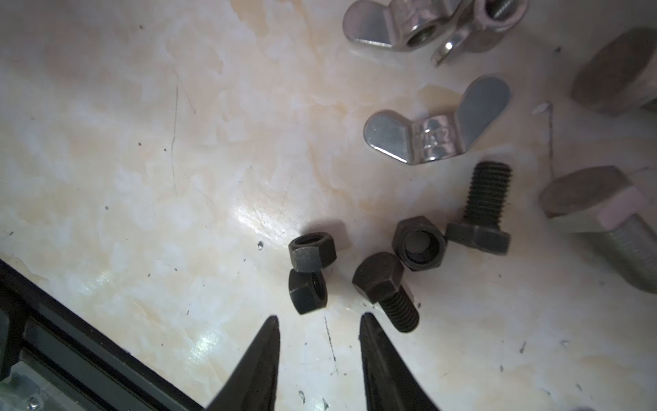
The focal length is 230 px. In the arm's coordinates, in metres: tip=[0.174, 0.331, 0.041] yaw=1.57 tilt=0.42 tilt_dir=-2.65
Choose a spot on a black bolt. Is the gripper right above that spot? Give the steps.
Black bolt: at (385, 289)
Where the gripper would land: (335, 294)
Error right in the picture ≈ 0.025 m
Error up in the picture ≈ 0.015 m
Picture right, in the arm's axes = (cos(yaw), sin(yaw)) = (cos(1.57), sin(1.57)) = (0.001, 1.000)
Picture up, in the arm's axes = (-sin(yaw), cos(yaw)) = (-1.000, 0.001)
Move = error right * picture right + error up * picture up = 0.025 * (0.001, 1.000) + 0.015 * (-1.000, 0.001) = (-0.015, 0.025) m
Target = tip + move = (0.174, 0.331) + (-0.015, 0.025) = (0.159, 0.356) m
Distance to move = sqrt((-0.015)^2 + 0.025^2) = 0.029 m
Lined up (within 0.02 m)? 0.029 >= 0.02, so no
